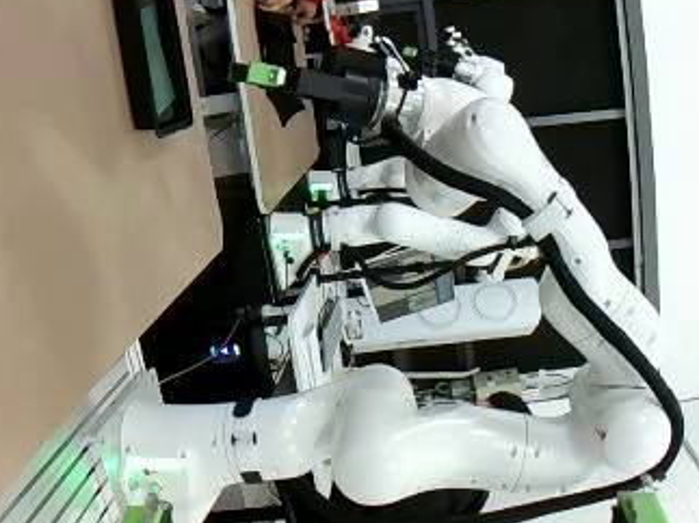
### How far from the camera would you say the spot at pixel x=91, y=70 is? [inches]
28.7 inches

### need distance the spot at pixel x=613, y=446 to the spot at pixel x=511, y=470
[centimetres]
13.3 centimetres

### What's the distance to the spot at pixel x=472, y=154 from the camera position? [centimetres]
89.7 centimetres

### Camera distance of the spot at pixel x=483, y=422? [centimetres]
94.8 centimetres

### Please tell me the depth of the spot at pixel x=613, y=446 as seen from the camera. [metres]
0.925 metres

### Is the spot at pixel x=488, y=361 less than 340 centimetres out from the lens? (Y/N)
N

